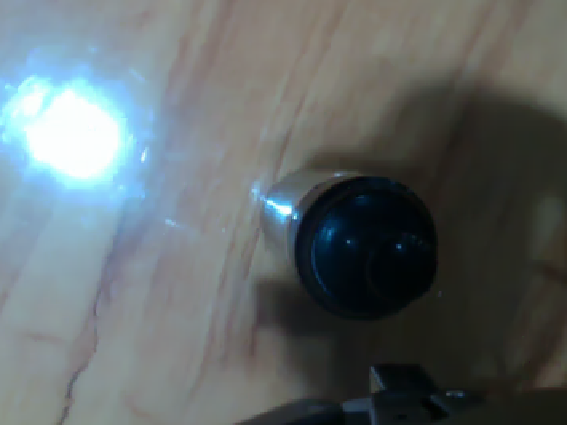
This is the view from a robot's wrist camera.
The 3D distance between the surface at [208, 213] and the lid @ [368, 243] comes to 14.8 centimeters.
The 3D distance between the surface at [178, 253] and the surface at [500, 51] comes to 22.6 centimeters.
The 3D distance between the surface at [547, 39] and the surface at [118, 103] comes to 25.6 centimeters.
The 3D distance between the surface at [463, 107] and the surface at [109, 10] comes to 21.2 centimeters.
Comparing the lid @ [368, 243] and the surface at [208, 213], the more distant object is the surface at [208, 213].
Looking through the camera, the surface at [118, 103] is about 40.2 centimeters away.
